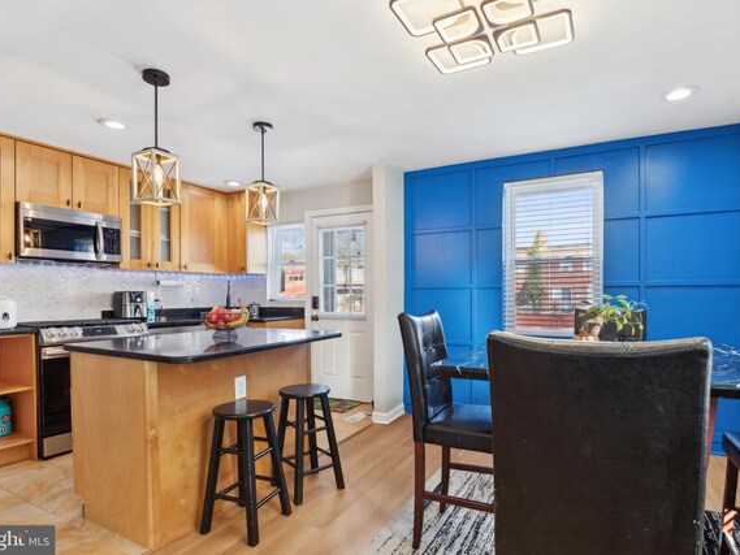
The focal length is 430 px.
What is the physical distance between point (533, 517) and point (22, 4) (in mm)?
2639

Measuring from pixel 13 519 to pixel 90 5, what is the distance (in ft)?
8.40

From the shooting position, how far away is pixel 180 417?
217cm

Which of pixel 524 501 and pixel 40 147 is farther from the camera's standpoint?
pixel 40 147

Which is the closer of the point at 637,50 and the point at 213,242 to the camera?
the point at 637,50

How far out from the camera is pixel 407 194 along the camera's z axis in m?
4.29

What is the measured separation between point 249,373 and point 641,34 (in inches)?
107

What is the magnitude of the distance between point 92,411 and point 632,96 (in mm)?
3530

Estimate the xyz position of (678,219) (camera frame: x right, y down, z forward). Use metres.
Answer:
(2.33, -0.44, 3.18)

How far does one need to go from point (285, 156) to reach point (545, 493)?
3356 mm

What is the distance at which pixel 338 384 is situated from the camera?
186 inches

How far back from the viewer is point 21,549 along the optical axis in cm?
208

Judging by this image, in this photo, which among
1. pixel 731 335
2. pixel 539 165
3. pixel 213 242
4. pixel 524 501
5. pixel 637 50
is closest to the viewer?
pixel 524 501

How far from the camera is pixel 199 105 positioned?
2739mm

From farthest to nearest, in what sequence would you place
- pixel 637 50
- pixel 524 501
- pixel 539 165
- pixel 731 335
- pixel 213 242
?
pixel 213 242, pixel 539 165, pixel 731 335, pixel 637 50, pixel 524 501

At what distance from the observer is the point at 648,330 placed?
330 cm

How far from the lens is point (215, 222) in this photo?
4999 mm

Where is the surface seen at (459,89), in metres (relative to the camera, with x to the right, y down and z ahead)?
(0.53, -1.11, 2.50)

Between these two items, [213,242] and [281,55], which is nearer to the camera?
[281,55]

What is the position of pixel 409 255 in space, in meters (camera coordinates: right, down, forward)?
(0.39, -0.22, 4.27)

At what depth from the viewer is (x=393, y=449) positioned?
129 inches

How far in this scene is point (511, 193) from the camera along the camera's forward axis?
379 cm

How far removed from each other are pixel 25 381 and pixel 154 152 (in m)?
2.21
